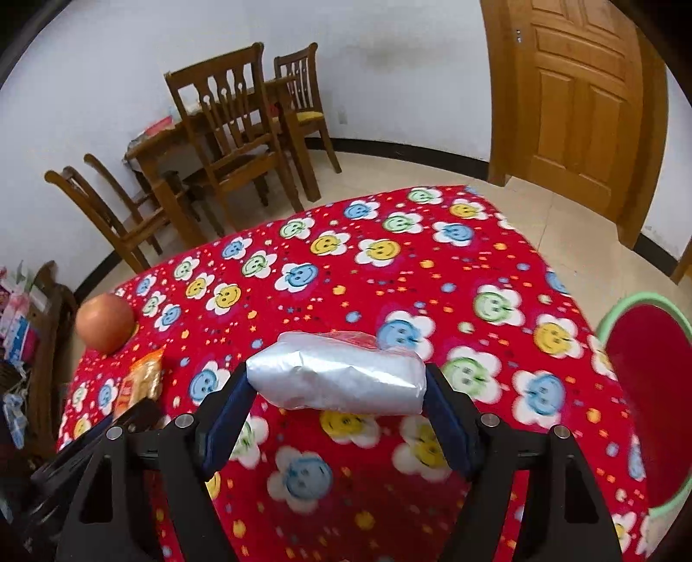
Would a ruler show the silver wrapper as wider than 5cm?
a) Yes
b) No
b

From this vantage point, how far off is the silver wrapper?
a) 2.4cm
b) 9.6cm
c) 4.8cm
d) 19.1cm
b

